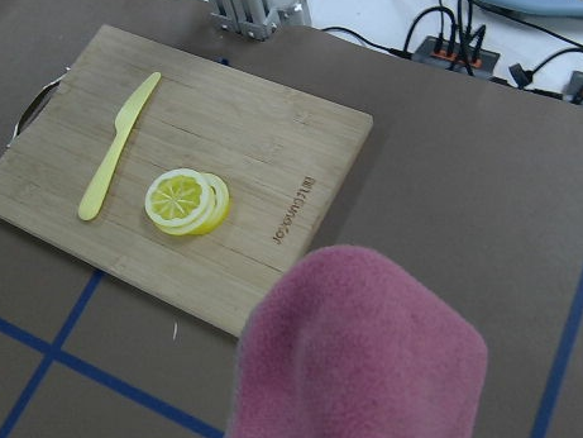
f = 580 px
From the viewpoint of this photo, point (x=12, y=39) is 68.9 centimetres away.
When point (x=473, y=234) and point (x=61, y=118) are compared by camera distance, the farther is point (x=61, y=118).
The distance from the camera to point (x=37, y=352) is 52.5 centimetres.
